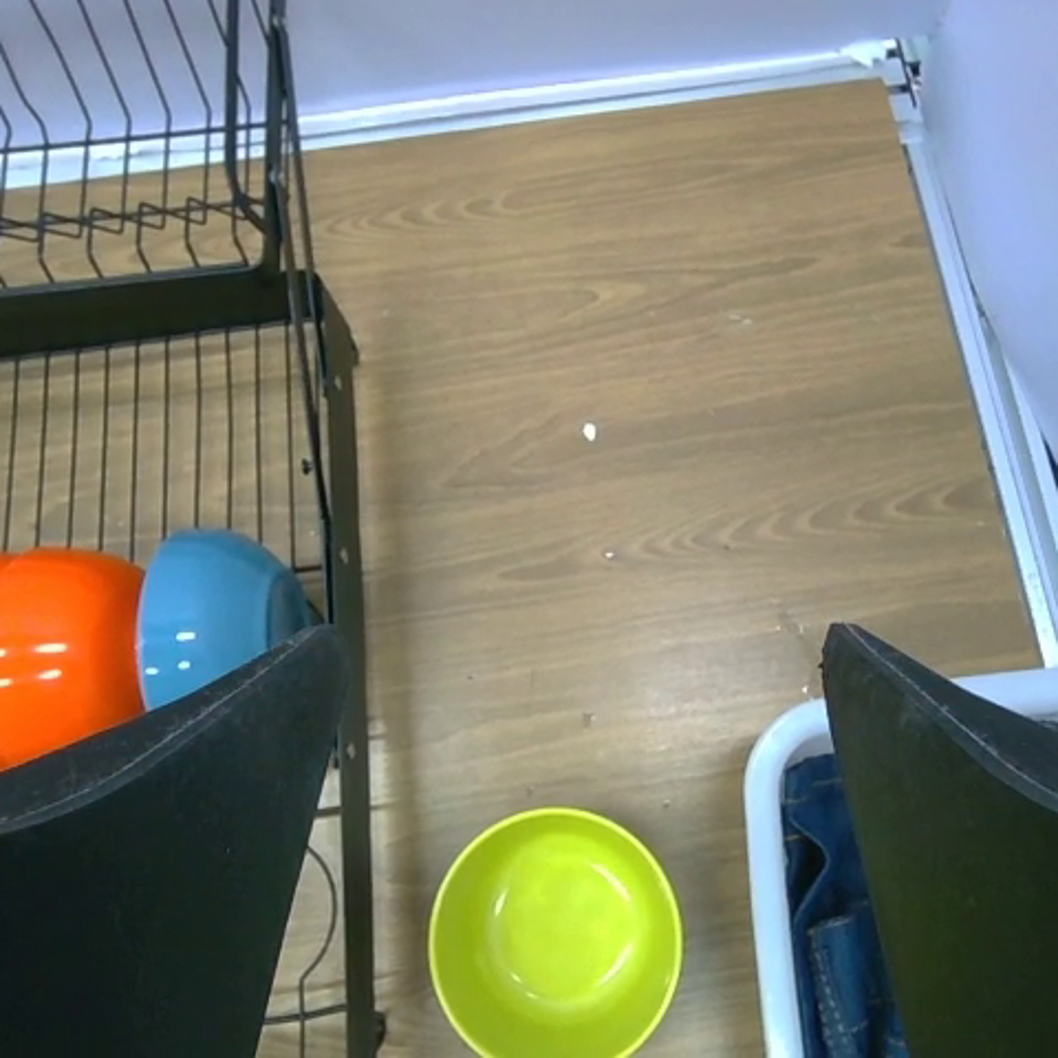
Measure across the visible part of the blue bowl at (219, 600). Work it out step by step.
Physical size ≈ 7.1 cm
Edge pixels: (137, 635), (281, 563)
Size in pixels = √((281 − 137)² + (635 − 563)²) = 161 px
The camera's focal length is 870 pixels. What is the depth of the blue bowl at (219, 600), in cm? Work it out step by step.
Distance from the camera = focal length × physical size / size in pixels = 870 × 7.1 / 161 = 38.4 cm
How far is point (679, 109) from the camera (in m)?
0.566
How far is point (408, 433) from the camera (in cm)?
50.6
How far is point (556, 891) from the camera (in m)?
0.430
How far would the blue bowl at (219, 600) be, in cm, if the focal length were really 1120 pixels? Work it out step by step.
Distance from the camera = focal length × physical size / size in pixels = 1120 × 7.1 / 161 = 49.4 cm
